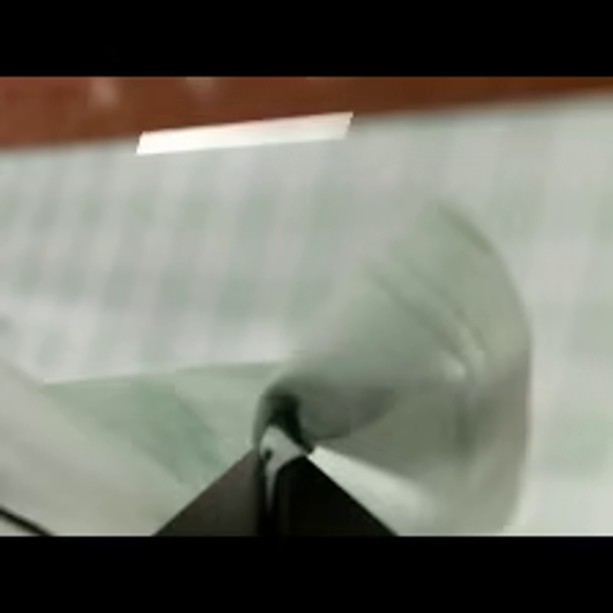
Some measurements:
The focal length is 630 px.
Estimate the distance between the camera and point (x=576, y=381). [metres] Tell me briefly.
About 0.434 meters.
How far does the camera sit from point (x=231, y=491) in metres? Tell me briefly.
0.154 meters from the camera.
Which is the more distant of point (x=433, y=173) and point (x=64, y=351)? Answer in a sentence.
Point (x=64, y=351) is the farther one.
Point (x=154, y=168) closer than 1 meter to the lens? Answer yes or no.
yes
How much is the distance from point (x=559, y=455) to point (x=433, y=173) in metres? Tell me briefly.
Estimated: 0.240 meters.
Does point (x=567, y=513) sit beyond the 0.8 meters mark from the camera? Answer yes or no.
no
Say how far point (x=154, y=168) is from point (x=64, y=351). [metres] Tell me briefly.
Close to 0.227 meters.
